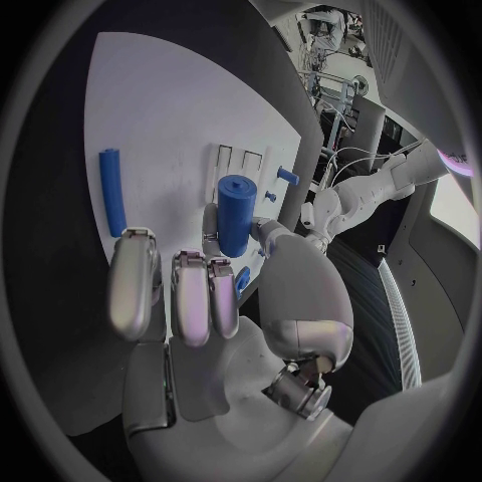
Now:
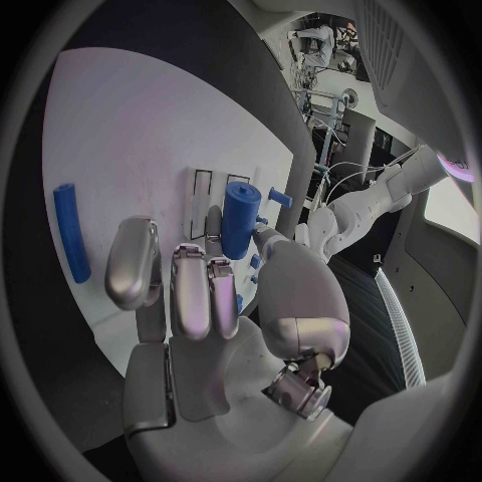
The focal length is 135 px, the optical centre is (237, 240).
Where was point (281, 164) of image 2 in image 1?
[290, 144]
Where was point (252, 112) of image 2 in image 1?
[265, 97]
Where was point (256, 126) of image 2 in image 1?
[268, 109]
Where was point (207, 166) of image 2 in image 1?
[227, 143]
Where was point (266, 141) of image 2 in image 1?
[276, 123]
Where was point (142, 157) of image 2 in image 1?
[175, 132]
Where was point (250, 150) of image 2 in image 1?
[262, 131]
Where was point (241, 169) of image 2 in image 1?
[255, 147]
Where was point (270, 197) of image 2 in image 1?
[279, 175]
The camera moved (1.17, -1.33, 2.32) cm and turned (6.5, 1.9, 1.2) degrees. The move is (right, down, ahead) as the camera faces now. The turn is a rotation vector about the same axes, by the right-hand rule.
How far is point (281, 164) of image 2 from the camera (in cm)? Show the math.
Match in image 1: (290, 144)
Lens distortion: too large to triangulate
Estimated depth ≈ 25.9 cm
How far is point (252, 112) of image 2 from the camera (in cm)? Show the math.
Match in image 1: (265, 97)
Lens distortion: too large to triangulate
Estimated depth ≈ 14.7 cm
